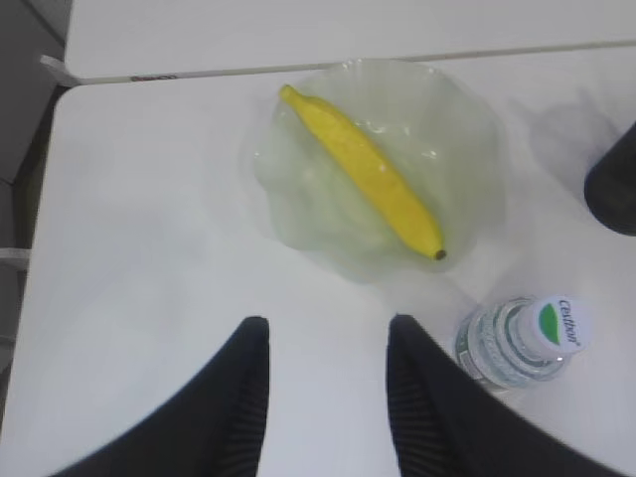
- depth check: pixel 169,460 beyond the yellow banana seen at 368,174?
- Nope.
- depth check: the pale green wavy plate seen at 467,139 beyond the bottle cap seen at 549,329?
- Yep.
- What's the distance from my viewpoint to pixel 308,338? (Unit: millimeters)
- Roughly 434 millimeters.
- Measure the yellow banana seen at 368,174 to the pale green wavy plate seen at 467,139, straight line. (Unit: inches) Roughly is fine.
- Roughly 4 inches in a straight line.
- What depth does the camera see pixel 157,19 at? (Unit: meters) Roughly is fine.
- About 0.57 meters.
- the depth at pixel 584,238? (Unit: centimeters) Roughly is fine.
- It's 45 centimeters away.
